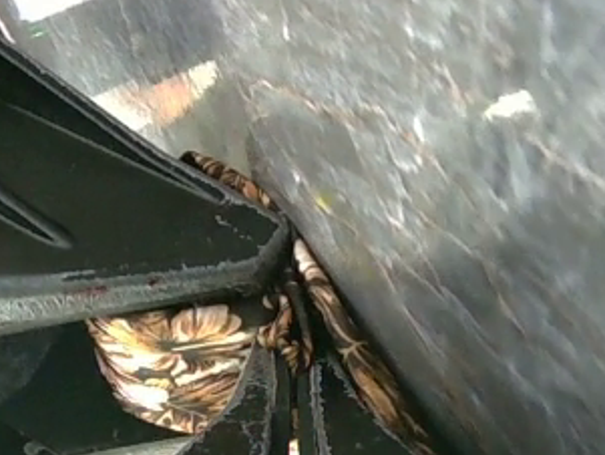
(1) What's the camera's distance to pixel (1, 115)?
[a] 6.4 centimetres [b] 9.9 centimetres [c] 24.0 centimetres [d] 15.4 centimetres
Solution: [d]
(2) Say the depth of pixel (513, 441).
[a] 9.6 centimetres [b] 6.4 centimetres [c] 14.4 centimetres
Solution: [a]
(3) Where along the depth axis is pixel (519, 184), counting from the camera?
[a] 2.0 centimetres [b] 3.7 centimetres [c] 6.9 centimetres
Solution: [c]
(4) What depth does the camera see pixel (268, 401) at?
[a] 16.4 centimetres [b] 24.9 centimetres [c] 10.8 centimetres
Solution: [c]
